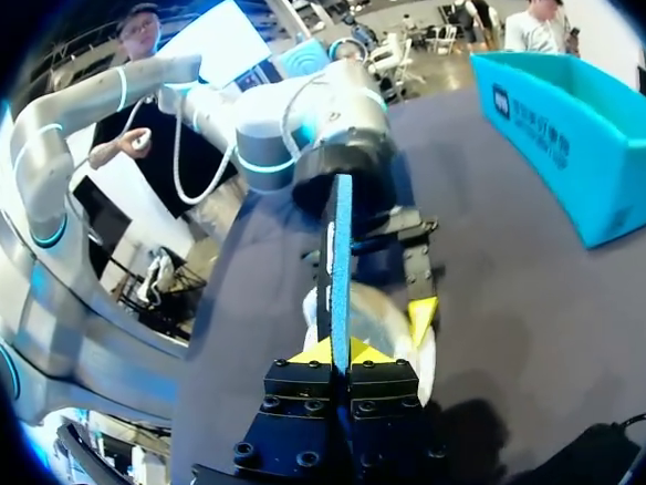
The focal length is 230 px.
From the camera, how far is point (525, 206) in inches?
8.11

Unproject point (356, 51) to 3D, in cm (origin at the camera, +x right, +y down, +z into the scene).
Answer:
(36.7, -249.4, 225.5)

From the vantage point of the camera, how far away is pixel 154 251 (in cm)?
175.4

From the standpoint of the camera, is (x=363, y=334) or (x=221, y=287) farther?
(x=221, y=287)

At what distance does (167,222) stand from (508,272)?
3261 mm

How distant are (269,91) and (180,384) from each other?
1.668 ft

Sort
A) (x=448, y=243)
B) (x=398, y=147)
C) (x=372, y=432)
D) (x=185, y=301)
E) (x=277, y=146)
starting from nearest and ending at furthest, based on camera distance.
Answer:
(x=372, y=432) → (x=448, y=243) → (x=277, y=146) → (x=398, y=147) → (x=185, y=301)

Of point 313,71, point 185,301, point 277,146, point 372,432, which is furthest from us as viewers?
point 313,71

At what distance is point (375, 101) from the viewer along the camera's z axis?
0.243 meters

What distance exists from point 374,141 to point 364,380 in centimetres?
20.8

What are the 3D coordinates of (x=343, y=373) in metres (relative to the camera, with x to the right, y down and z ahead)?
(0.008, 0.056, 0.089)

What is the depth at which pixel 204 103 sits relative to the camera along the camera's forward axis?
0.360 meters

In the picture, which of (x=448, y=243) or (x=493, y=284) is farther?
(x=448, y=243)

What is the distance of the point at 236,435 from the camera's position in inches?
8.31

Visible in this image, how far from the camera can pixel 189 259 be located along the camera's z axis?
272.0 cm

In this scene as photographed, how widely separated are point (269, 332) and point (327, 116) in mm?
281

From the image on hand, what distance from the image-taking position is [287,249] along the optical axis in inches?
15.29

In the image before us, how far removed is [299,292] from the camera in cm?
31.4

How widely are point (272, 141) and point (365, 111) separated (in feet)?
0.401

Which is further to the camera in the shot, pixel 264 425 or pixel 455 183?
pixel 455 183

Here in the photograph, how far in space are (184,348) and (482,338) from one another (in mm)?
922

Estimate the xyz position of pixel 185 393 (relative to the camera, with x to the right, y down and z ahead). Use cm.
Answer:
(-25.5, 26.3, 29.8)

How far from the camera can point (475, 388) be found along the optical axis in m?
0.139
